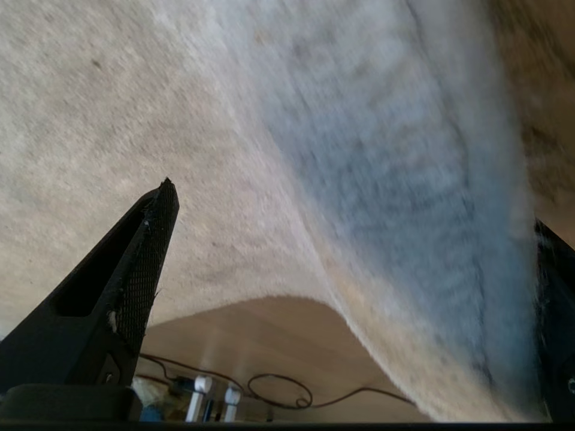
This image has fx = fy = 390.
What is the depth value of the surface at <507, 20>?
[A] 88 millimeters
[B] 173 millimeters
B
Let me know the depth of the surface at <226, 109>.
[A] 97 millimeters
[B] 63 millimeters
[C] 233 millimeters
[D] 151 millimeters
C
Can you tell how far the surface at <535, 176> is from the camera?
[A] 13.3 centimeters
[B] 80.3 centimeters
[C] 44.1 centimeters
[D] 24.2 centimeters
D
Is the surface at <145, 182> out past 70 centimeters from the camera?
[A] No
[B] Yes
A
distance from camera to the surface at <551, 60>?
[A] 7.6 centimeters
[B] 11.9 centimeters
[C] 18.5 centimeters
C
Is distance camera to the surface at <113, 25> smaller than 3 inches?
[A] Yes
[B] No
B
